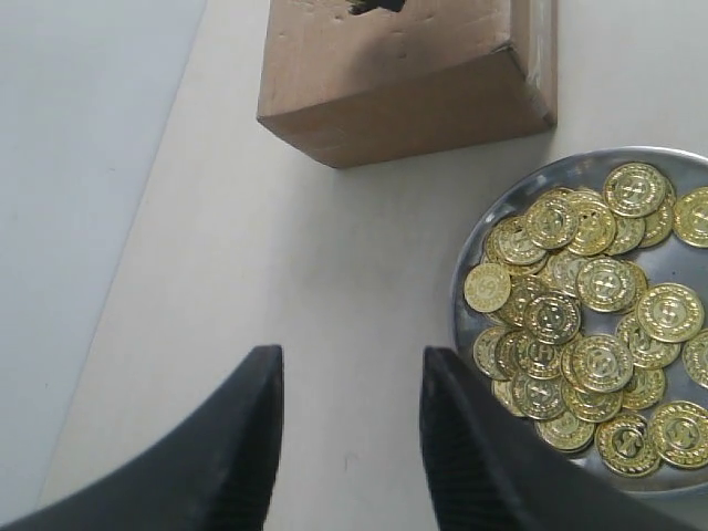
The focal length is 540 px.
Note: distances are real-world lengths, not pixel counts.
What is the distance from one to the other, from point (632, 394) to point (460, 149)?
0.207 m

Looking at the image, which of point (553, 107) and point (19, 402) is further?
point (19, 402)

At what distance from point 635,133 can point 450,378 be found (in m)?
0.315

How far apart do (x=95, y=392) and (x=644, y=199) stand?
1.917 feet

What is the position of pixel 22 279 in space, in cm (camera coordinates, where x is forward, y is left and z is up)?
(57.8, 34.6, -4.0)

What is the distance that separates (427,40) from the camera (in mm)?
333

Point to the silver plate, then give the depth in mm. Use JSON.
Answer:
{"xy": [470, 256], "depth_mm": 380}

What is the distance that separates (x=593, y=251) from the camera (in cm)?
34.3

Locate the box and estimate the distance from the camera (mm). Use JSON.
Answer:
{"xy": [397, 83], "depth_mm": 340}

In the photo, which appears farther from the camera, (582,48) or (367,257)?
(367,257)

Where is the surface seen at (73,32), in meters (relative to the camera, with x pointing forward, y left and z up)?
(0.573, 0.290, 0.217)

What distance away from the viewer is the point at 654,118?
1.141 ft

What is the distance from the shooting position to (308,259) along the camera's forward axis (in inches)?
19.19

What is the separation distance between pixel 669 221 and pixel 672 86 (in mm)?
90

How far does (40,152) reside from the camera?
0.569m

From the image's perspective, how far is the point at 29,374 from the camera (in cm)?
60.1

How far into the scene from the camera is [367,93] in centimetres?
35.4

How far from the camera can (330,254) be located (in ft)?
1.553
